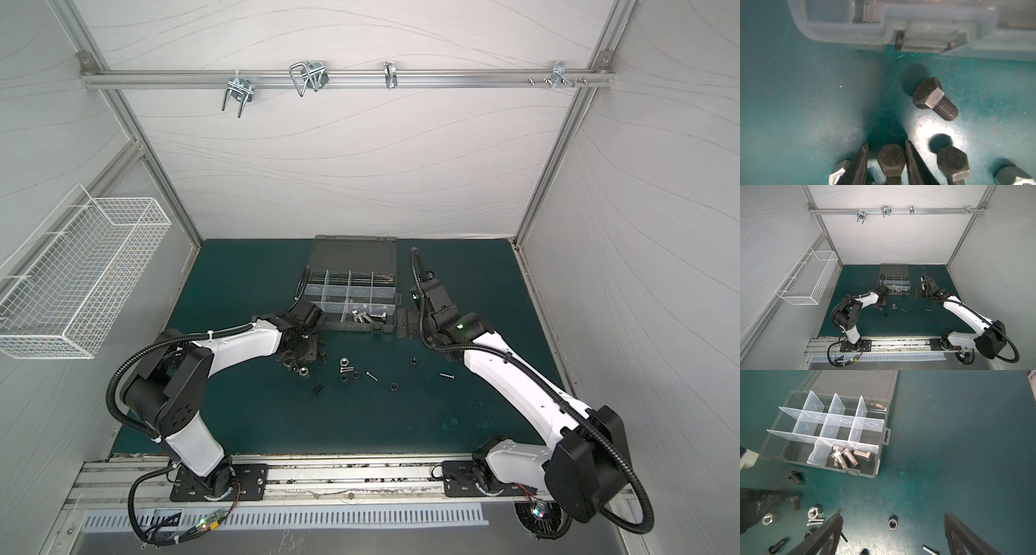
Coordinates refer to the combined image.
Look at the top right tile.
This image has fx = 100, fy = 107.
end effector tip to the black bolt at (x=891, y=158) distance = 0.9 centimetres
